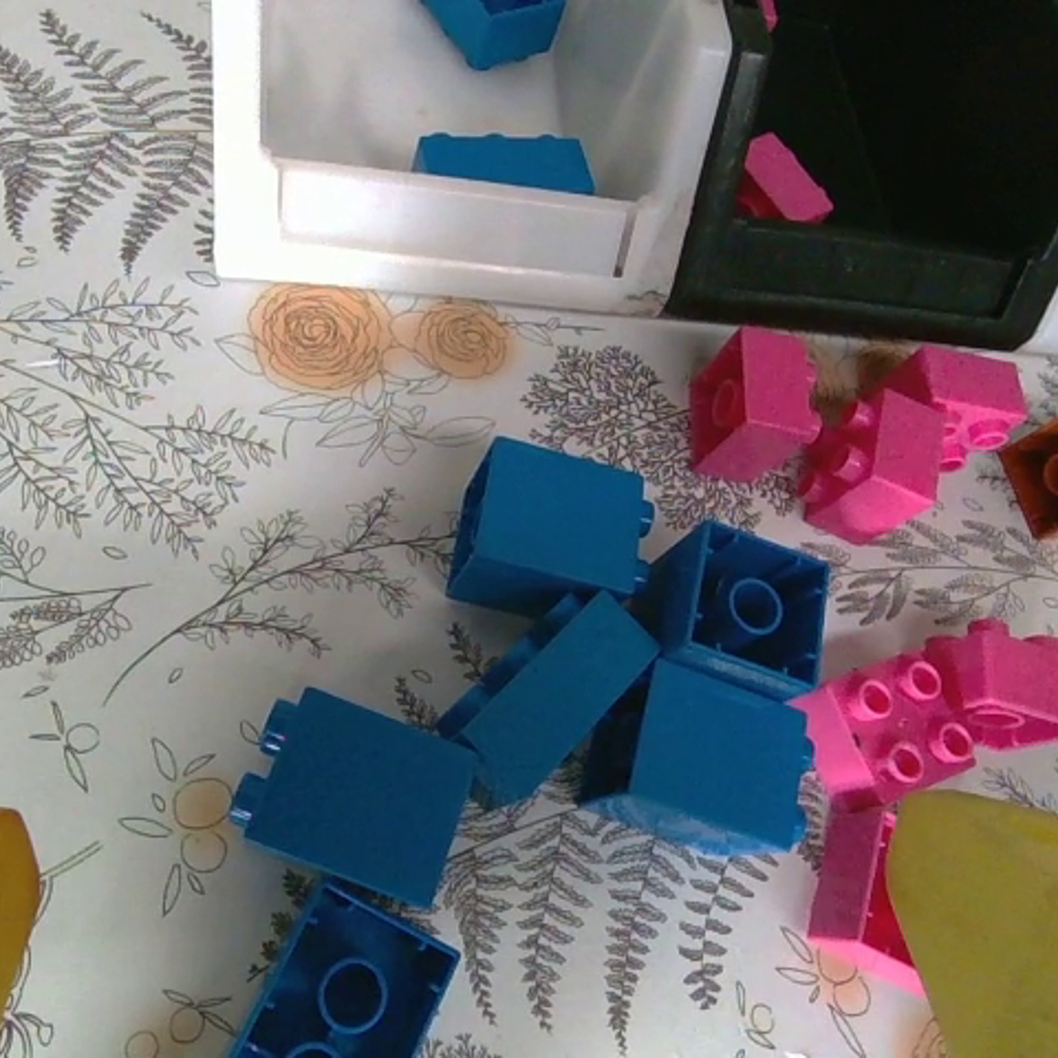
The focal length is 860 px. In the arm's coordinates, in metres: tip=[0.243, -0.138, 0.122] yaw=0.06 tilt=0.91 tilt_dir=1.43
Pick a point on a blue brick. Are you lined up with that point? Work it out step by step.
Blue brick: pixel (355, 986)
Going straight down, the gripper lands at: (362, 880)
Offset right in the picture ≈ 0.001 m
Offset up in the picture ≈ -0.018 m
Picture right, in the arm's axes = (cos(yaw), sin(yaw)) = (cos(0.06), sin(0.06)) = (0.998, 0.060)
Picture up, in the arm's axes = (-sin(yaw), cos(yaw)) = (-0.060, 0.998)
Move = offset right · picture right + offset up · picture up = 0.001 · (0.998, 0.060) + (-0.018) · (-0.060, 0.998) = (0.002, -0.018) m
Goal = tip + move = (0.243, -0.138) + (0.002, -0.018) = (0.245, -0.156) m
Length of the move = √(0.002² + (-0.018)²) = 0.018 m
Lined up (within 0.02 m)? 0.018 < 0.02, so yes
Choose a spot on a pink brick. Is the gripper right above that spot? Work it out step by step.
Pink brick: pixel (752, 417)
Going straight down, the gripper lands at: (362, 880)
Offset right in the picture ≈ 0.099 m
Offset up in the picture ≈ 0.112 m
Picture right, in the arm's axes = (cos(yaw), sin(yaw)) = (cos(0.06), sin(0.06)) = (0.998, 0.060)
Picture up, in the arm's axes = (-sin(yaw), cos(yaw)) = (-0.060, 0.998)
Move = offset right · picture right + offset up · picture up = 0.099 · (0.998, 0.060) + 0.112 · (-0.060, 0.998) = (0.092, 0.118) m
Goal = tip + move = (0.243, -0.138) + (0.092, 0.118) = (0.335, -0.020) m
Length of the move = √(0.092² + 0.118²) = 0.150 m
Lined up (within 0.02 m)? 0.150 ≥ 0.02, so no
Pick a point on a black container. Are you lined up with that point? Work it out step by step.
Black container: pixel (962, 126)
Going straight down, the gripper lands at: (362, 880)
Offset right in the picture ≈ 0.187 m
Offset up in the picture ≈ 0.224 m
Picture right, in the arm's axes = (cos(yaw), sin(yaw)) = (cos(0.06), sin(0.06)) = (0.998, 0.060)
Picture up, in the arm's axes = (-sin(yaw), cos(yaw)) = (-0.060, 0.998)
Move = offset right · picture right + offset up · picture up = 0.187 · (0.998, 0.060) + 0.224 · (-0.060, 0.998) = (0.173, 0.235) m
Goal = tip + move = (0.243, -0.138) + (0.173, 0.235) = (0.416, 0.097) m
Length of the move = √(0.173² + 0.235²) = 0.292 m
Lined up (within 0.02 m)? 0.292 ≥ 0.02, so no
